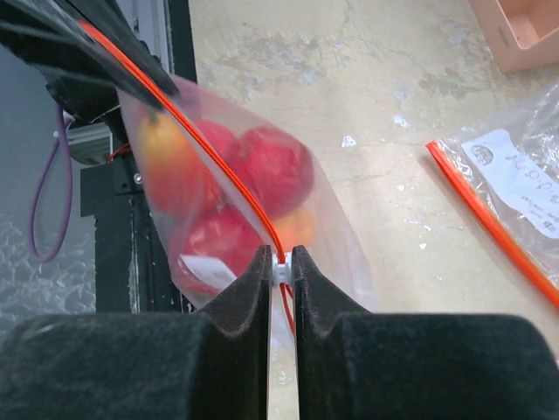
How far does the camera sit from the spot at pixel (527, 78) in mm? No need to be exact. -> Around 423 millimetres.
How far does the camera sit from the spot at pixel (58, 299) in mm? No need to be exact. -> Around 395 millimetres.
How far does the camera sit from the spot at pixel (322, 189) in mm? No need to be exact. -> Around 403 millimetres.
